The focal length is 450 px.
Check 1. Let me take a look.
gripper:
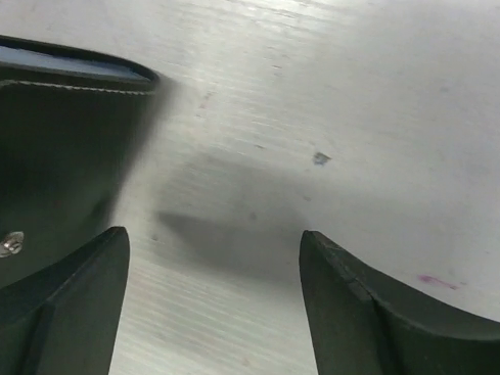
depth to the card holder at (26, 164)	11.4 centimetres
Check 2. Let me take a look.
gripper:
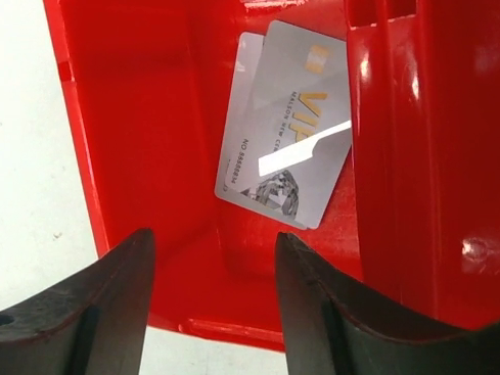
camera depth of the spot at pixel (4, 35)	28.0 centimetres
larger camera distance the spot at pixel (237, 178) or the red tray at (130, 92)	the spot at pixel (237, 178)
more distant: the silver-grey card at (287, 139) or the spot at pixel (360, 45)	the silver-grey card at (287, 139)
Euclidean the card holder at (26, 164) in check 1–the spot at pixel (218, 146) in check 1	6.1 centimetres
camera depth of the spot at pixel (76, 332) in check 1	9.2 centimetres
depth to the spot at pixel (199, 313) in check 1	17.4 centimetres
